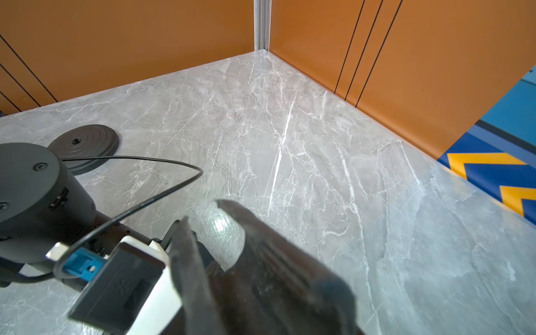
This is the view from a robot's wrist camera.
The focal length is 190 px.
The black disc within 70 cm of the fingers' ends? Yes.
